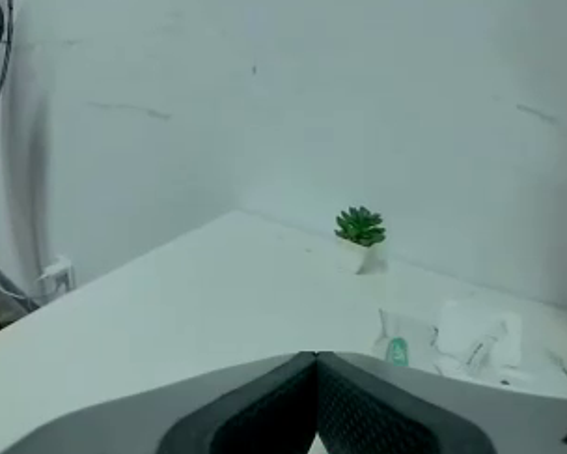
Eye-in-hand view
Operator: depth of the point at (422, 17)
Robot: approximately 0.338 metres
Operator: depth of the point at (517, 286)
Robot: approximately 0.392 metres
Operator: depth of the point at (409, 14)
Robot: approximately 0.342 metres
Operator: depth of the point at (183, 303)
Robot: approximately 0.250 metres
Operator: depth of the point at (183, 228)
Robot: approximately 0.570 metres
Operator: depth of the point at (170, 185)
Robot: approximately 0.555 metres
